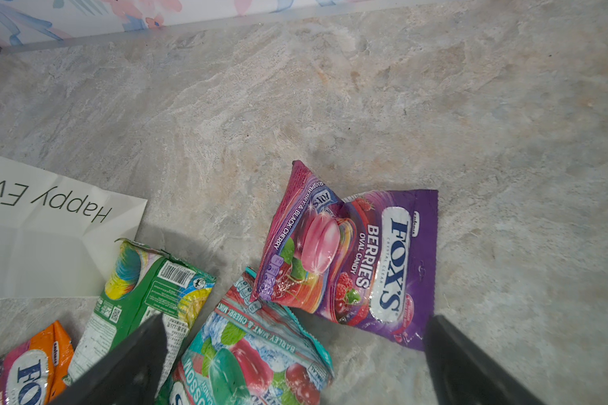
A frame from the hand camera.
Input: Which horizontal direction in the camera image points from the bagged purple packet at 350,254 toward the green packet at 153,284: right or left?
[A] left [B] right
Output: A
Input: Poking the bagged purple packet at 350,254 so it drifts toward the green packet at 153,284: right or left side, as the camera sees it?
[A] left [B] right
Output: B
